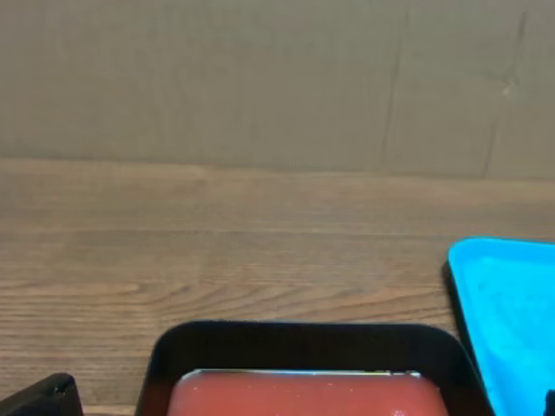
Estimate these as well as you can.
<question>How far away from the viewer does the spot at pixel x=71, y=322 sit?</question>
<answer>From where the picture was taken, the spot at pixel x=71, y=322 is about 35.0 cm away.</answer>
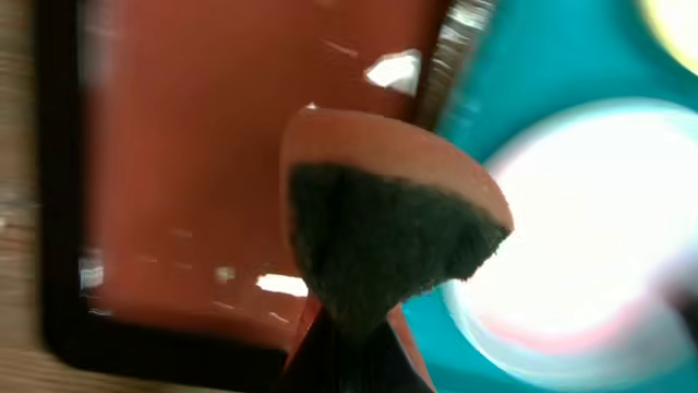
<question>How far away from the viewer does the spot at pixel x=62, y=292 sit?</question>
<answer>From where the picture was taken, the spot at pixel x=62, y=292 is about 21.3 cm away.</answer>
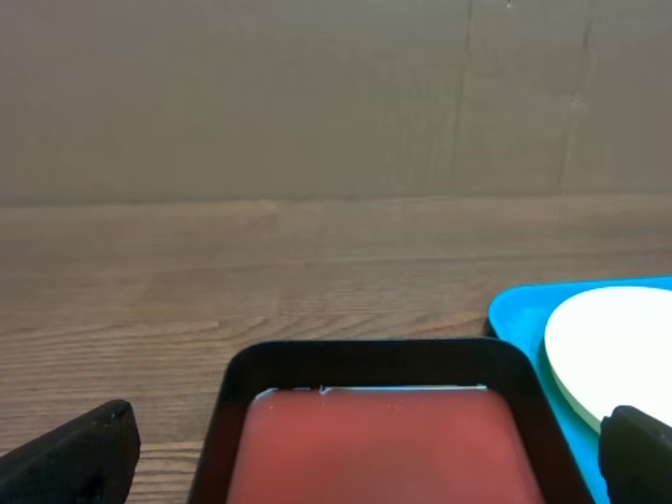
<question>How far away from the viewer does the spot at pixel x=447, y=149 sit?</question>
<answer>From where the picture was taken, the spot at pixel x=447, y=149 is about 57.5 cm away.</answer>
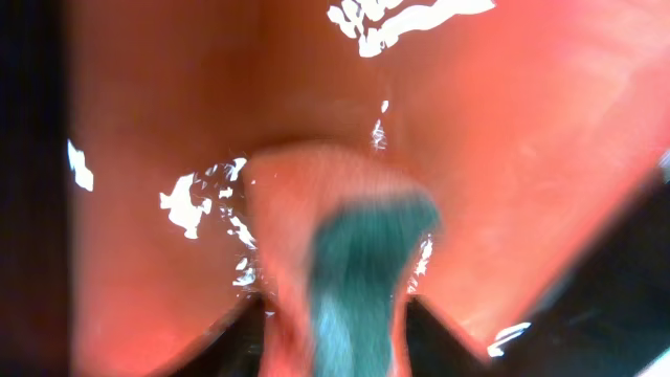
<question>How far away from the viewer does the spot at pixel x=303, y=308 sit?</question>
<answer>From where the picture was taken, the spot at pixel x=303, y=308 is about 8.7 cm away.</answer>
